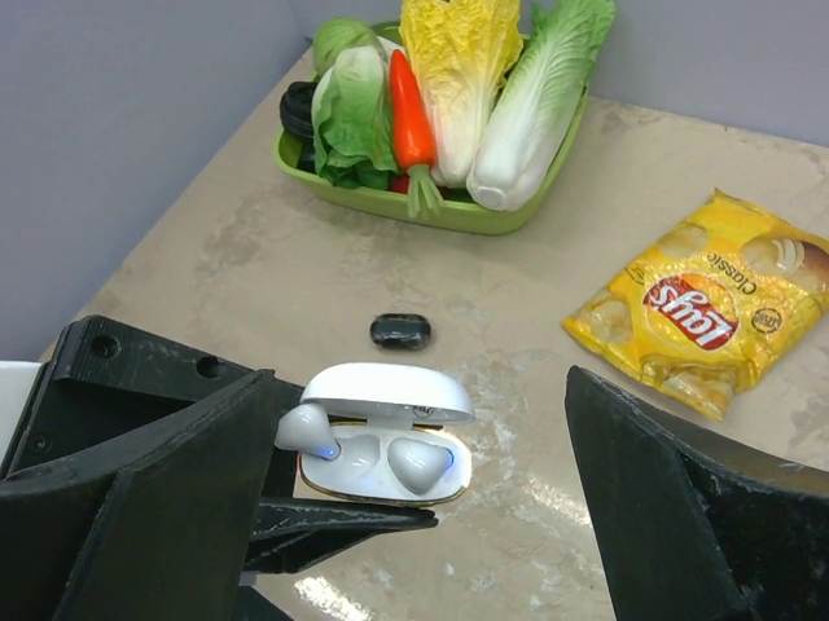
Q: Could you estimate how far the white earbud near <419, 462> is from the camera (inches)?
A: 6.0
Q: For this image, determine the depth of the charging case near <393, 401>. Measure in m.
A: 0.146
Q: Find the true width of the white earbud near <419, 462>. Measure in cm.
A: 1.7
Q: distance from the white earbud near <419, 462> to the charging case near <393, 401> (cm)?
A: 2.1
